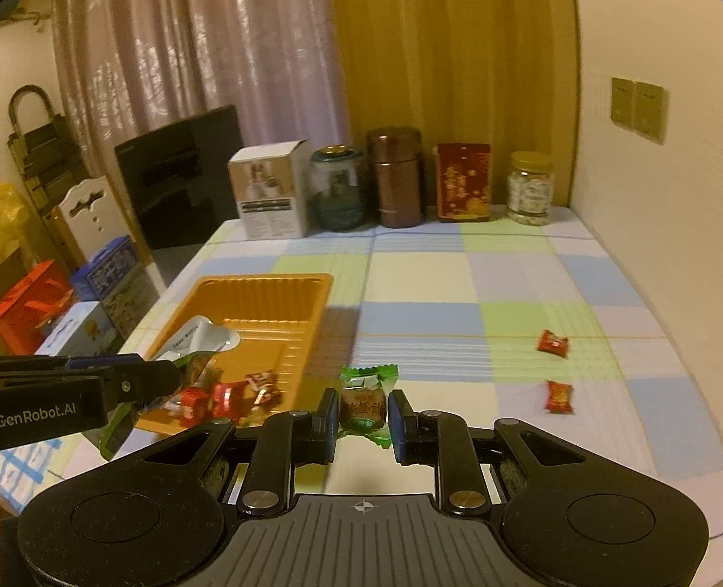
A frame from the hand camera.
the depth at the surface at (266, 118) in cm? No need to be exact. Number only.
=> 146
camera to the surface at (365, 227) distance pls
Give it in cm. No need to be exact. Number only.
=> 73
How far is the surface at (294, 351) from where the picture was taken in cm? No need to be exact. Number only.
=> 45
